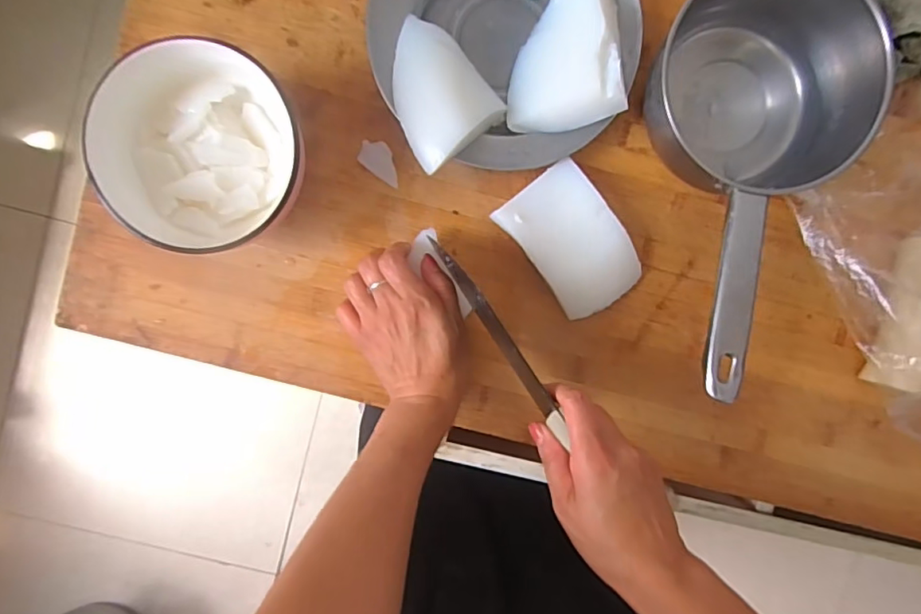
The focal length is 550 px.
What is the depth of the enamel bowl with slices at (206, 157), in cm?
40.4
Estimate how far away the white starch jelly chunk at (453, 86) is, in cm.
42.5
